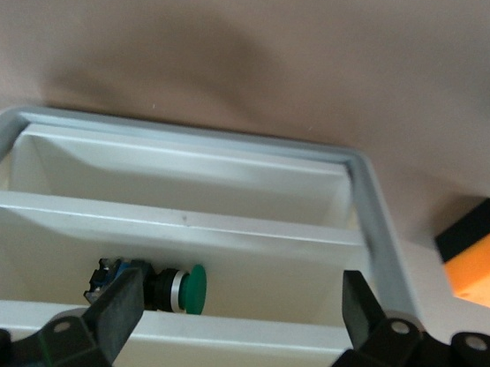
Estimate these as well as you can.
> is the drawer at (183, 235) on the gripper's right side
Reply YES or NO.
NO.
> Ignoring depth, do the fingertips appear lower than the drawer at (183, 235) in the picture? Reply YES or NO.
YES.
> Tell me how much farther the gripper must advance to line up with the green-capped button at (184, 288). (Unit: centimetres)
7.0 centimetres.
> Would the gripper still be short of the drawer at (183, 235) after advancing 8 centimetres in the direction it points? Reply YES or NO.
NO.
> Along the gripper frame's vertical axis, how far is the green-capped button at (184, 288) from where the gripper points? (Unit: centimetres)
Down by 3.4 centimetres.
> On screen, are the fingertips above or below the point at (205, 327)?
Above.
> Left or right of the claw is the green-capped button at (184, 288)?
Left.
